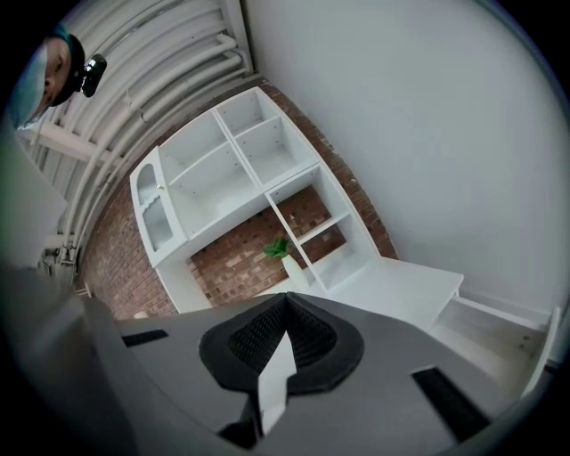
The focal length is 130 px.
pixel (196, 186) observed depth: 70.8cm.
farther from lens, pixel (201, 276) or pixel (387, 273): Pixel (201, 276).
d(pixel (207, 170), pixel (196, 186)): 13.3cm.
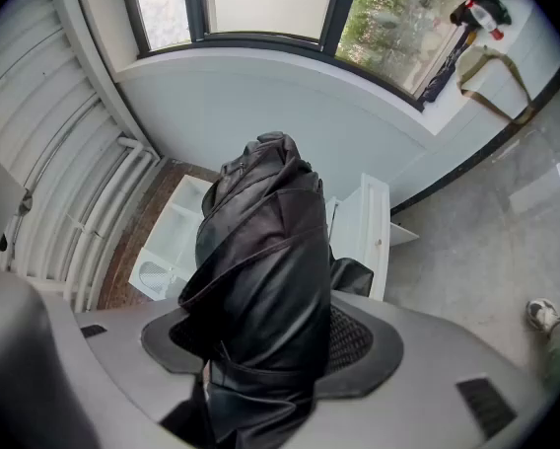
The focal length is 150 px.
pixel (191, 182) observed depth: 122.2cm.
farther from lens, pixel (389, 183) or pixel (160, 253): Pixel (160, 253).
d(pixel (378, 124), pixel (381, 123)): 1.7cm.
